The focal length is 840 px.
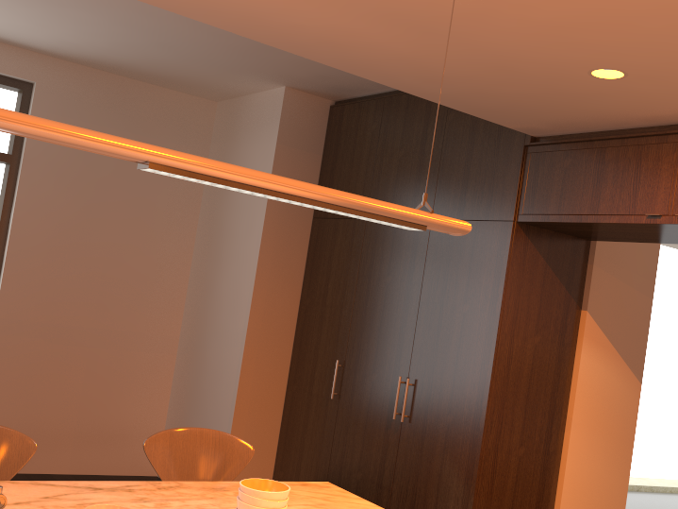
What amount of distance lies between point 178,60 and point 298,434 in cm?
266

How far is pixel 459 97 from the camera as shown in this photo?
388 centimetres

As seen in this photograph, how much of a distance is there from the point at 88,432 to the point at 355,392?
7.37 feet

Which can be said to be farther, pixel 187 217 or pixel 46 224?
pixel 187 217

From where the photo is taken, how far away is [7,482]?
2423mm

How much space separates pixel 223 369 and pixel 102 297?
44.5 inches

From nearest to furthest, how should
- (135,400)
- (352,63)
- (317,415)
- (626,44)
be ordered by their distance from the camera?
(626,44) < (352,63) < (317,415) < (135,400)

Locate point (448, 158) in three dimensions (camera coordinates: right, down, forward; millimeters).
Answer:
(642, -566, 4930)

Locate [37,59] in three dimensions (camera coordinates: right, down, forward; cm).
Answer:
(-216, -140, 594)

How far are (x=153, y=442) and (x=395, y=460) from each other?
7.47 feet

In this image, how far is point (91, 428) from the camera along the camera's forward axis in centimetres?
625

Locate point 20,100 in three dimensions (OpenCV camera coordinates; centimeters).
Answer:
(-230, -111, 598)

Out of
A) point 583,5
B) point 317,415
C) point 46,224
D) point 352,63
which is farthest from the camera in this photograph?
point 46,224

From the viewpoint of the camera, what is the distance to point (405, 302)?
199 inches

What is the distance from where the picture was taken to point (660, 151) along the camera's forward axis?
3.80 metres

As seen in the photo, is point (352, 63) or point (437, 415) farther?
point (437, 415)

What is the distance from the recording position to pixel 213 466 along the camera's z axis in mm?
3037

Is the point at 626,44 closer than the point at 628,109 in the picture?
Yes

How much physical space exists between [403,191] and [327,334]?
1129 mm

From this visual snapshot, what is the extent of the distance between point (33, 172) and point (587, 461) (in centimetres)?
417

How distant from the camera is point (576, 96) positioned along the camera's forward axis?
358cm

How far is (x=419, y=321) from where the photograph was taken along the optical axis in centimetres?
492

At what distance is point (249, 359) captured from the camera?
5.77 metres
